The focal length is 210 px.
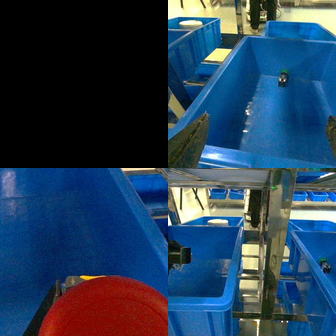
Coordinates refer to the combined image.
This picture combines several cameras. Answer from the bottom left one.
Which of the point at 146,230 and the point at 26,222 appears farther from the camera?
the point at 26,222

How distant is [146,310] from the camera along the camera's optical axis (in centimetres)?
6.3

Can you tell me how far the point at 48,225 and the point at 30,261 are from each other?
0.335 ft

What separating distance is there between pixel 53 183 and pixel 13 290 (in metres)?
0.285

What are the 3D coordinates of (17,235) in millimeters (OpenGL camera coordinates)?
(-141, 36, -439)

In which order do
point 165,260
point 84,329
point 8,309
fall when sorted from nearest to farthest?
point 84,329, point 165,260, point 8,309

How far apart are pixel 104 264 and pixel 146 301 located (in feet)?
1.051

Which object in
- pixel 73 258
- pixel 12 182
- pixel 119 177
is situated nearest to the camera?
pixel 119 177

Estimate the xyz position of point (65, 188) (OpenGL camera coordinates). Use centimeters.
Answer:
(-4.8, 16.2, -52.7)

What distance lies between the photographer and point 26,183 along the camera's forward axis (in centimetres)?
49.4

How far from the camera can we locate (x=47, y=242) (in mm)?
431

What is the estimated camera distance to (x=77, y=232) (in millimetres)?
452

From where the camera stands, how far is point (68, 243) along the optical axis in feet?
1.412

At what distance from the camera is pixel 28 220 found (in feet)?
1.537

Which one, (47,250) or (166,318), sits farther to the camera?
(47,250)

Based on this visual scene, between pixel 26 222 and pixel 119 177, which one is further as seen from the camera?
pixel 26 222

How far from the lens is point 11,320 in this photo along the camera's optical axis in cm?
32.4

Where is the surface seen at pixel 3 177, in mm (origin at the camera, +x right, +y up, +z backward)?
(-186, 173, -470)

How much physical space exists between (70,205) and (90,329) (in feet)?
1.525

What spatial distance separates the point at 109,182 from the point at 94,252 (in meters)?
0.155

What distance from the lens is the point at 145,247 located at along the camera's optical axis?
0.225 metres

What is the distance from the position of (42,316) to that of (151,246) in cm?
16.2

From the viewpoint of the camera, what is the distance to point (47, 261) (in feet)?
1.314
